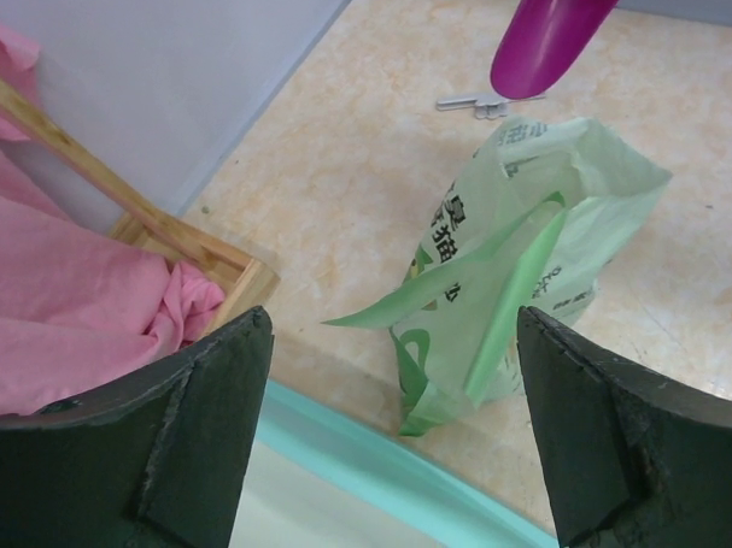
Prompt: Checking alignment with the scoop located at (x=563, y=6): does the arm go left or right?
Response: It's right for the scoop located at (x=563, y=6).

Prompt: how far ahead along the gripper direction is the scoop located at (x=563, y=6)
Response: Roughly 25.6 cm.

